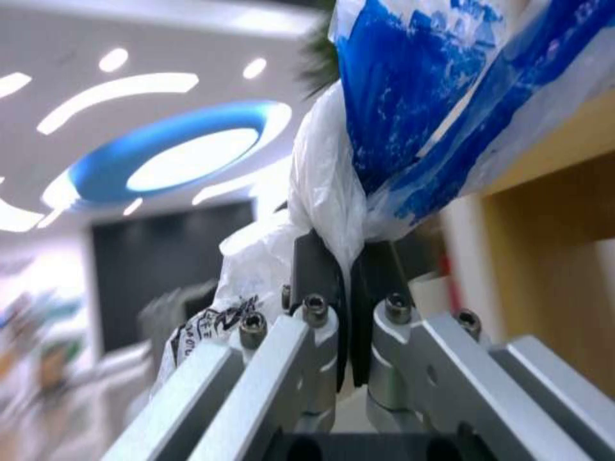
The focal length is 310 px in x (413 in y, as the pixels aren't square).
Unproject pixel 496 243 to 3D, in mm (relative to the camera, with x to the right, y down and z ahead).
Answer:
(313, 17, 518)

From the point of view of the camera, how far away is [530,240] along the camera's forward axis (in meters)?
0.57

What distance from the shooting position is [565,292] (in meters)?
0.61

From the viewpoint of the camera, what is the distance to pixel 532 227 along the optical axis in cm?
57.7

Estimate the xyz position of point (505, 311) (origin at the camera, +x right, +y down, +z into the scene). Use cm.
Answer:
(32.1, 10.0, 50.8)

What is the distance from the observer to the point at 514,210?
552 mm

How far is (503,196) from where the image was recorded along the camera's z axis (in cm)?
53.8

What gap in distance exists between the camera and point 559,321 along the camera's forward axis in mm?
588

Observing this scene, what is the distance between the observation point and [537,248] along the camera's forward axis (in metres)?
0.58

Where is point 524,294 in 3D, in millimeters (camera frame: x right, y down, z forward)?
(376, 84, 541)

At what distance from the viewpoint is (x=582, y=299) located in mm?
639

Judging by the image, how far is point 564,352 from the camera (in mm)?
582
